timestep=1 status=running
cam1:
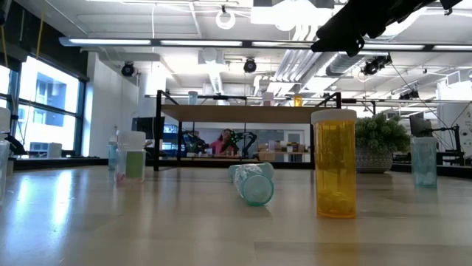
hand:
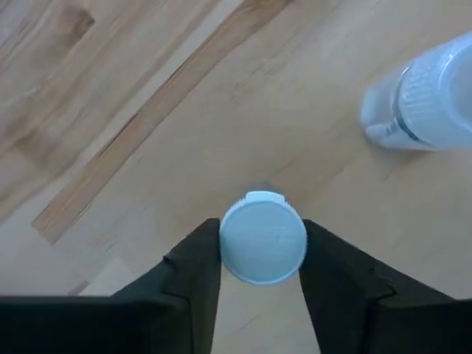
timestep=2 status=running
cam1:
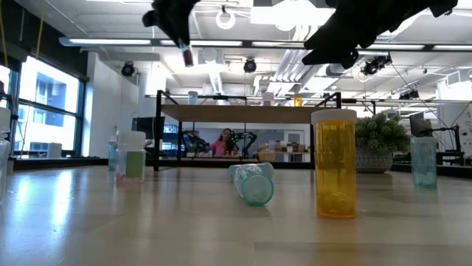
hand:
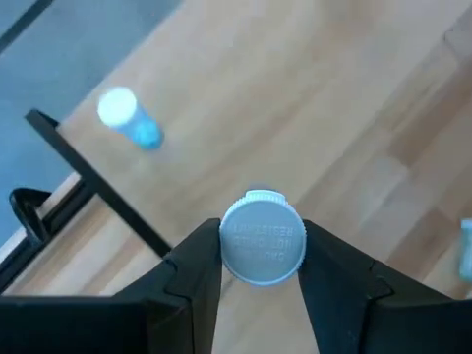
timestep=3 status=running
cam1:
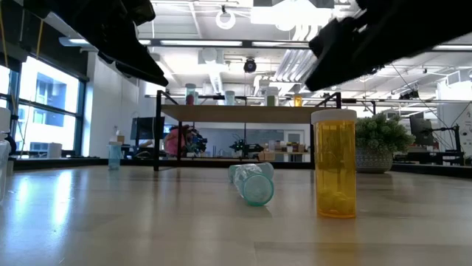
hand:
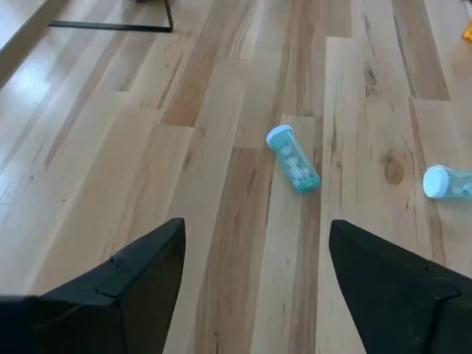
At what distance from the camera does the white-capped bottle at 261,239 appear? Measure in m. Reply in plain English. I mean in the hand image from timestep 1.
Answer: The estimated depth of the white-capped bottle at 261,239 from the camera is 0.093 metres.
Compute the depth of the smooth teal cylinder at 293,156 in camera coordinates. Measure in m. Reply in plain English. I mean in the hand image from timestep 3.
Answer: The distance from the camera to the smooth teal cylinder at 293,156 comes out to 0.292 metres.
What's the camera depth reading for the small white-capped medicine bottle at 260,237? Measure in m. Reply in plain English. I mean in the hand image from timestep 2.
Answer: Along the camera's viewing axis, the small white-capped medicine bottle at 260,237 is 0.095 metres out.
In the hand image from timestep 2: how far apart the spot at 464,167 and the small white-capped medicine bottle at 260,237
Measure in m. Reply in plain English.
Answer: From the spot at 464,167 to the small white-capped medicine bottle at 260,237 it is 0.386 metres.
